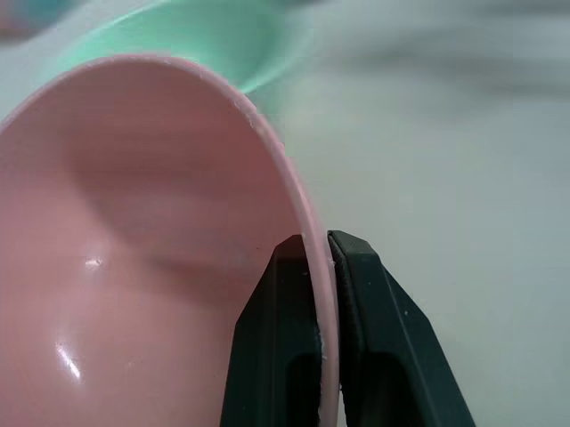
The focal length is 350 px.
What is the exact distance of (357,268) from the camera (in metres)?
0.069

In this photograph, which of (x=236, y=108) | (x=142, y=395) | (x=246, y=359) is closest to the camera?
(x=246, y=359)

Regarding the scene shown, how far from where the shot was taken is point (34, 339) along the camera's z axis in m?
0.132

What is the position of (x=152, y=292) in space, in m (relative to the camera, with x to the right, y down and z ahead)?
(-0.051, 0.029, 0.134)

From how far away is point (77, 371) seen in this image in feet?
0.428

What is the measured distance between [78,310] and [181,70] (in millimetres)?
109

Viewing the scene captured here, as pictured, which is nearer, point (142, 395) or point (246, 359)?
point (246, 359)

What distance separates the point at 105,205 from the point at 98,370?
0.205 ft

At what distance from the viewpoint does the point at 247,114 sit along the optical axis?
0.075 metres

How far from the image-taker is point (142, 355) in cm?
12.7

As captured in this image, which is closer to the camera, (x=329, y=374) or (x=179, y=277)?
(x=329, y=374)

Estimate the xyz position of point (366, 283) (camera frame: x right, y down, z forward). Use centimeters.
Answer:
(1.5, 1.3, 6.6)

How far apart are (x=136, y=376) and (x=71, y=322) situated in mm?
36

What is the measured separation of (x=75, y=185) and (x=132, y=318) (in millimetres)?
55

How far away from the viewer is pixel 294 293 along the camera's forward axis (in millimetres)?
65

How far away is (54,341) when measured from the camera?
0.134m

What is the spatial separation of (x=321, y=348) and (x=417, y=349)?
16 mm

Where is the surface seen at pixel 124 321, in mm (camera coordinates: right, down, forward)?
(-62, 41, 133)

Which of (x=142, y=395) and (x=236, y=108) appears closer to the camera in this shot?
(x=236, y=108)

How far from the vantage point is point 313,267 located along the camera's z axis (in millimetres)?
68

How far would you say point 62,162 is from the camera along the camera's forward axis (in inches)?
4.96

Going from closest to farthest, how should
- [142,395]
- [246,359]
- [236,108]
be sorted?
[246,359] < [236,108] < [142,395]
